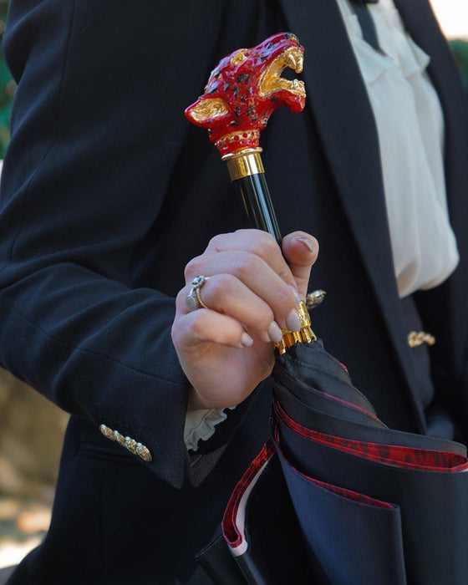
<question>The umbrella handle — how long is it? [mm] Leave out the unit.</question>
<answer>180</answer>
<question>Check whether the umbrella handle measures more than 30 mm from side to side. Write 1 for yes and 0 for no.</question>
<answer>1</answer>
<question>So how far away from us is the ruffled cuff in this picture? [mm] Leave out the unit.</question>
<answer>705</answer>
